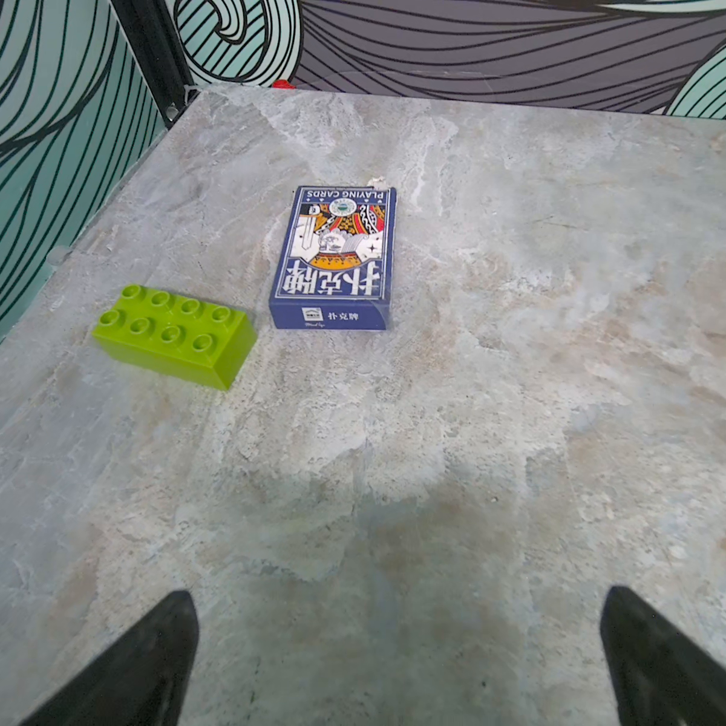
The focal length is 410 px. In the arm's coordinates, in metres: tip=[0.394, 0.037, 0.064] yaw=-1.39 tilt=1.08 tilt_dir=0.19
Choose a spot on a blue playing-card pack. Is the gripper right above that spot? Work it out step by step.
Blue playing-card pack: pixel (334, 270)
Spot straight below the gripper: (401, 626)
Offset right in the image ≈ -0.033 m
Offset up in the image ≈ 0.150 m
Image right, in the arm's axes = (cos(yaw), sin(yaw)) = (cos(-1.39), sin(-1.39)) = (0.180, -0.984)
Image up, in the arm's axes = (-sin(yaw), cos(yaw)) = (0.984, 0.180)
Move = offset right × image right + offset up × image up = -0.033 × (0.180, -0.984) + 0.150 × (0.984, 0.180) = (0.142, 0.059) m
Goal = tip + move = (0.394, 0.037) + (0.142, 0.059) = (0.536, 0.096) m
Distance to move = √(0.142² + 0.059²) = 0.154 m
Lined up (within 0.02 m)? 0.154 ≥ 0.02, so no
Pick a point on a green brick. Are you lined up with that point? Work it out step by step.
Green brick: pixel (189, 339)
Spot straight below the gripper: (401, 626)
Offset right in the image ≈ -0.100 m
Offset up in the image ≈ 0.110 m
Image right, in the arm's axes = (cos(yaw), sin(yaw)) = (cos(-1.39), sin(-1.39)) = (0.180, -0.984)
Image up, in the arm's axes = (-sin(yaw), cos(yaw)) = (0.984, 0.180)
Move = offset right × image right + offset up × image up = -0.100 × (0.180, -0.984) + 0.110 × (0.984, 0.180) = (0.090, 0.118) m
Goal = tip + move = (0.394, 0.037) + (0.090, 0.118) = (0.484, 0.155) m
Distance to move = √(0.090² + 0.118²) = 0.148 m
Lined up (within 0.02 m)? 0.148 ≥ 0.02, so no
